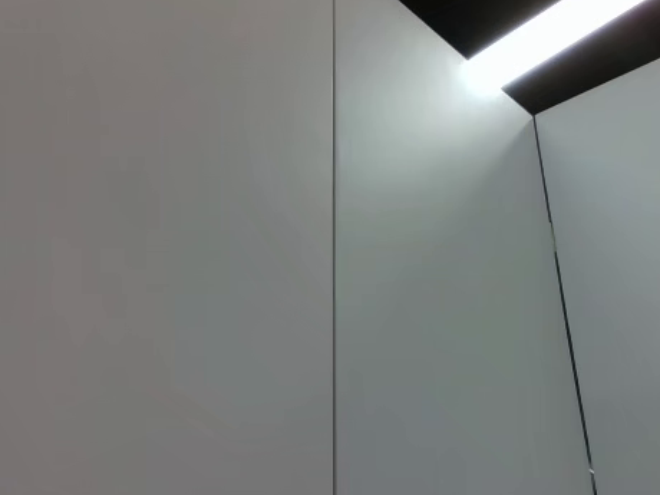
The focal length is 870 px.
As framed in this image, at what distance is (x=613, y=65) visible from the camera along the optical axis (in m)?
3.242

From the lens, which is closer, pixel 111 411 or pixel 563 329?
pixel 111 411

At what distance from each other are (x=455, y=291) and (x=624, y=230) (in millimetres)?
309

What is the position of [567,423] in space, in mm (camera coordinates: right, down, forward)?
(274, 204, 1011)

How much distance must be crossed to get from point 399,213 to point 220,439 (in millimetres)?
358

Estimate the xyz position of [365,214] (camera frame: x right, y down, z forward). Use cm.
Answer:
(3.3, -3.1, 82.8)

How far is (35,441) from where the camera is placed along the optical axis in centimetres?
49.2

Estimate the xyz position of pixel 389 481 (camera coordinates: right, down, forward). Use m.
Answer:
(0.049, 0.194, 0.721)

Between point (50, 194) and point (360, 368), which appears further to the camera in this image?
point (360, 368)

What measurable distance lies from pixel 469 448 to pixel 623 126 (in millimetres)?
531

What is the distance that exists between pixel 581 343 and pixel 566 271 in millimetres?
104

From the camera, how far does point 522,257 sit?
1.070 meters

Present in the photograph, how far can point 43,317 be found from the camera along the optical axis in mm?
524

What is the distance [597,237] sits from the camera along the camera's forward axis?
112.9 cm

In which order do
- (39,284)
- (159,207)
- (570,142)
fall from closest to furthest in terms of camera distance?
(39,284)
(159,207)
(570,142)

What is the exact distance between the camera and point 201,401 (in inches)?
23.38

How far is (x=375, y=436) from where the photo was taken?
726mm

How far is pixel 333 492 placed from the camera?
663mm

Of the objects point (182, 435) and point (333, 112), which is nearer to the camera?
point (182, 435)

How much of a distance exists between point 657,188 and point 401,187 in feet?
1.224

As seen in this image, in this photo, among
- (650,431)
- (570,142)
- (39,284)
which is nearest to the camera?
(39,284)

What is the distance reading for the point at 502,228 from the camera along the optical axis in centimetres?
105.3

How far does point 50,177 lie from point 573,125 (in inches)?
33.20
